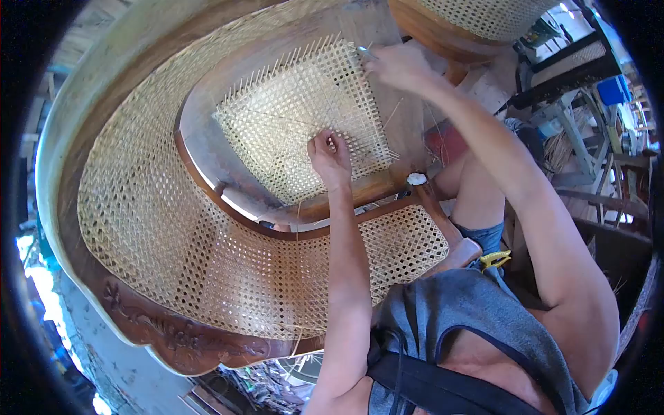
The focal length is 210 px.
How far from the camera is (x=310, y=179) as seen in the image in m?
0.543

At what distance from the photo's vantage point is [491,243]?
0.417 m

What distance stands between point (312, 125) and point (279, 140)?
81 millimetres

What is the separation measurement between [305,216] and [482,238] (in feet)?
1.626

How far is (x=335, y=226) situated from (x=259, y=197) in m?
0.263

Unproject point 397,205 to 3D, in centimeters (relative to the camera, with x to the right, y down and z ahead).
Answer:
(15.3, -0.7, 56.3)

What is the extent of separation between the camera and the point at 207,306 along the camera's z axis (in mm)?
307

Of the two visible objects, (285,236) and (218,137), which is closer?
(218,137)

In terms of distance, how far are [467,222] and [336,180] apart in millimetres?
339

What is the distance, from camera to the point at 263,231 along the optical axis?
1.799ft

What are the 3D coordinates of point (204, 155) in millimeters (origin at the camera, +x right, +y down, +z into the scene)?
(-330, -128, 428)

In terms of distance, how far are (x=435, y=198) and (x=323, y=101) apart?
37.3cm

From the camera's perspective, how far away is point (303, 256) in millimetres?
552

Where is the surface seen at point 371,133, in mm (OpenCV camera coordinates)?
(72, -175, 468)

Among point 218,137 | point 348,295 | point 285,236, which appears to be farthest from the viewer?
point 285,236

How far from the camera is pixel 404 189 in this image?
0.613m

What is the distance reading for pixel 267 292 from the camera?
44.3 centimetres

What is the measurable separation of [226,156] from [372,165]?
367 mm

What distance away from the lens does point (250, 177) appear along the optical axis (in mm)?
500

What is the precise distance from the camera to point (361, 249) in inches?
15.56

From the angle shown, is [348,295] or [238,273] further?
[238,273]

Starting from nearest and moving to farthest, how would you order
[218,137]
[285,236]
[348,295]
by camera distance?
[348,295], [218,137], [285,236]
